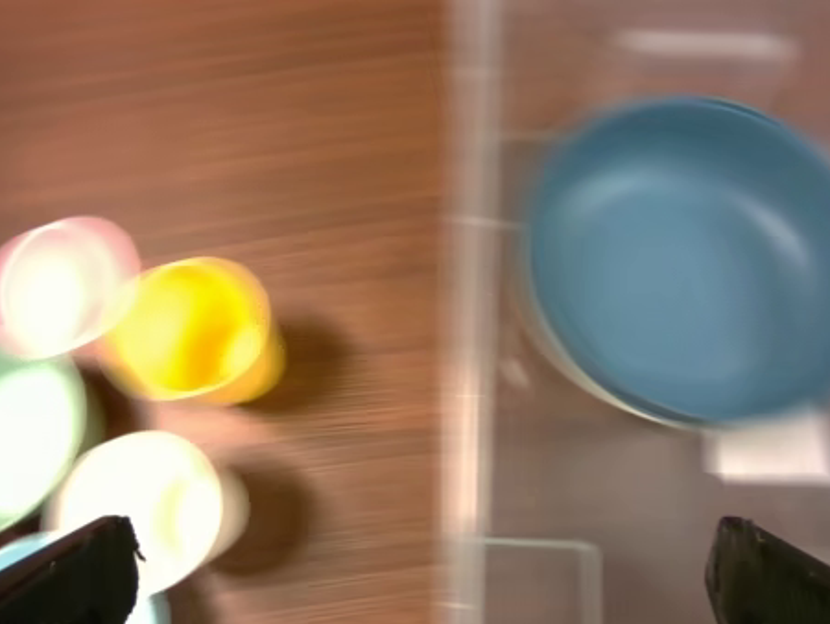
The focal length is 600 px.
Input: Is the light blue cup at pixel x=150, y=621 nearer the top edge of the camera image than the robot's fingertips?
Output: no
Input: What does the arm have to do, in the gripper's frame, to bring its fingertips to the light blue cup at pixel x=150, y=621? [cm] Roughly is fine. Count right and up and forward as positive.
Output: -16, -22, 16
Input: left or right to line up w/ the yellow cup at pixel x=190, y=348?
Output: left
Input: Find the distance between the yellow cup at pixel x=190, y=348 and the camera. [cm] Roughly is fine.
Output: 37
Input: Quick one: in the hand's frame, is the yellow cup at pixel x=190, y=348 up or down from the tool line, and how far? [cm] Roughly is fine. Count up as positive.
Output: -10
